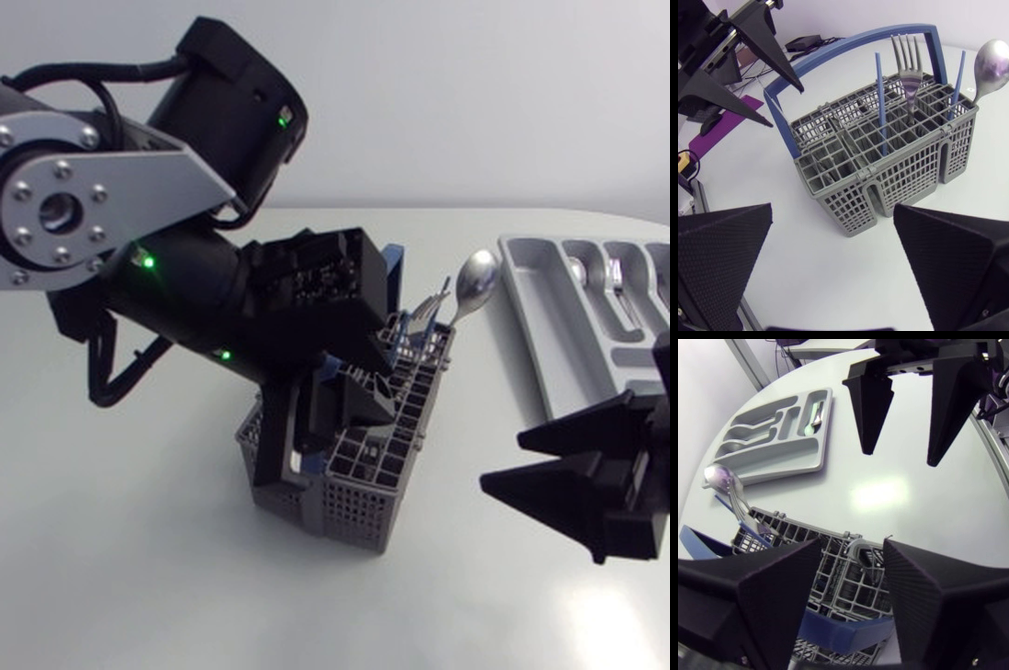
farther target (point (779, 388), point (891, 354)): point (779, 388)
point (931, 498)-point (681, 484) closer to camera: point (931, 498)
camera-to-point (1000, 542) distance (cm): 24.8
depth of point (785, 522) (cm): 24.2
